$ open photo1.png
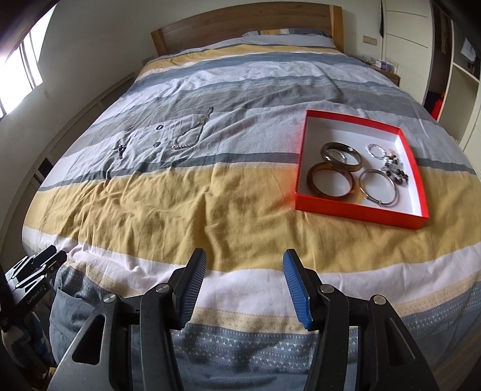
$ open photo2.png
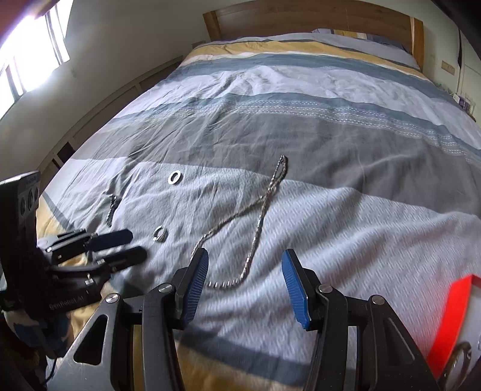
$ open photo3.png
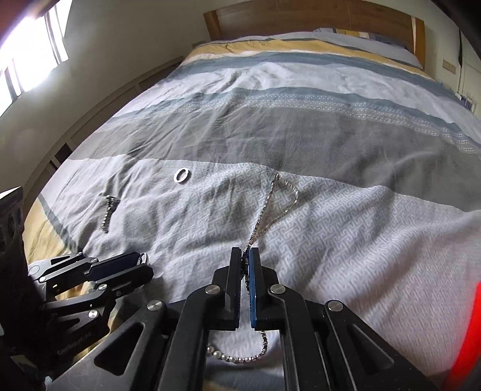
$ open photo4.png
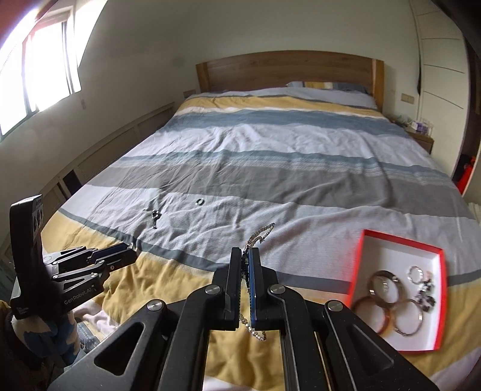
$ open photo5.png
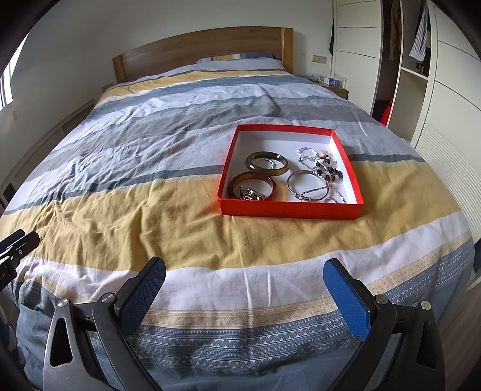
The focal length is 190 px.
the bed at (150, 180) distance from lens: 12 in
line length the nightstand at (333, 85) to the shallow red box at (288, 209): 74 in
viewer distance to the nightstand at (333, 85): 56 in
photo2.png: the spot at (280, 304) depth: 5 in
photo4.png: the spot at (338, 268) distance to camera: 11 in
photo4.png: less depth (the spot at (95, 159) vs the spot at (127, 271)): the spot at (127, 271)
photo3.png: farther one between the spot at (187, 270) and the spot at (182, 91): the spot at (182, 91)
